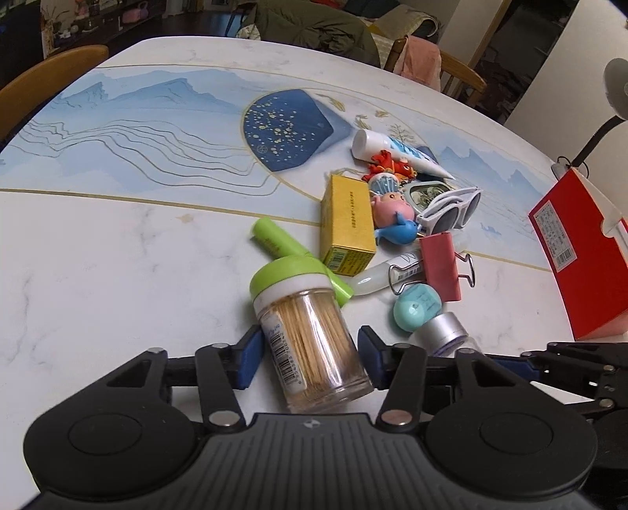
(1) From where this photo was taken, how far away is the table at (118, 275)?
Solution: 16.7 cm.
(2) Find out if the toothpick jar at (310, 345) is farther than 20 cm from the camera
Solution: No.
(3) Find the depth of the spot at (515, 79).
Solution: 269.4 cm.
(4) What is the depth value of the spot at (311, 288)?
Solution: 14.5 cm.
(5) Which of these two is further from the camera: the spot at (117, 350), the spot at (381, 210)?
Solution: The spot at (381, 210).
